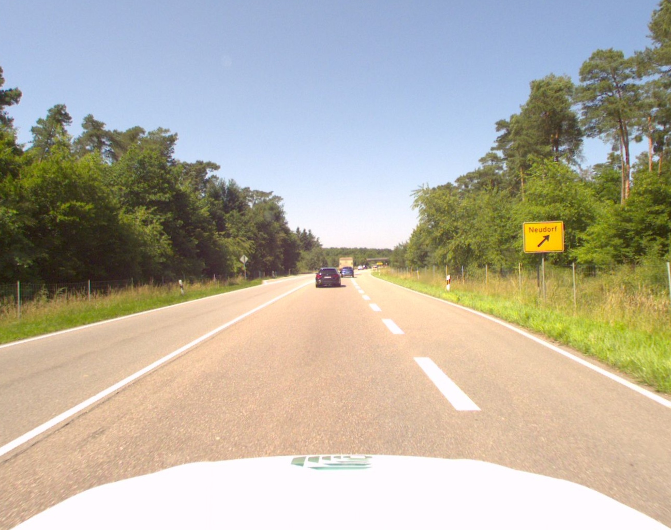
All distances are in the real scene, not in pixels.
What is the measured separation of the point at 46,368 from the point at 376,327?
7.17m

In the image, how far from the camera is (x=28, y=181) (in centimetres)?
2465

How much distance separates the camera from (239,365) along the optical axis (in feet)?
25.5

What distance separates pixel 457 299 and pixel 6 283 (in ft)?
70.4

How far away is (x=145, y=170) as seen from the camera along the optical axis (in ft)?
132

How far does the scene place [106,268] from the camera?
30.8m

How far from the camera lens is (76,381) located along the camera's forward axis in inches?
265

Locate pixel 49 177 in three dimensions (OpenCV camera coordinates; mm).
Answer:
(-14447, -4348, 25072)

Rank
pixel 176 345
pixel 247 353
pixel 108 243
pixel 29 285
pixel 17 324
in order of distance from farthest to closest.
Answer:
1. pixel 108 243
2. pixel 29 285
3. pixel 17 324
4. pixel 176 345
5. pixel 247 353

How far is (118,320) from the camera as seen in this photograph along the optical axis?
50.0 feet

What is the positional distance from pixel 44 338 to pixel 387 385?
8.81 m

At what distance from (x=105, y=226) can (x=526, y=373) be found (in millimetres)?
28150

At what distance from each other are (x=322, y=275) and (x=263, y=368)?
93.4 feet

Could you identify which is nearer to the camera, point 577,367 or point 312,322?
point 577,367

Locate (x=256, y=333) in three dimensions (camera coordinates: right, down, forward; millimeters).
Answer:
(-1800, 1546, 11357)

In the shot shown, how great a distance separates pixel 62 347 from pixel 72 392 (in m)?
4.38

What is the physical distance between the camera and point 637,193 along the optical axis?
30.1 m

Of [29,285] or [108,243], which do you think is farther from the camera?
[108,243]

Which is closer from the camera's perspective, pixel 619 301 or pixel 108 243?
pixel 619 301

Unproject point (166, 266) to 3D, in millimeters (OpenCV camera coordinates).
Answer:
(-13638, 133, 40247)

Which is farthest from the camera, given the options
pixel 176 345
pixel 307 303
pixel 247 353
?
pixel 307 303

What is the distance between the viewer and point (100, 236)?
2833 cm

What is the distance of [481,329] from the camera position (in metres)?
11.7
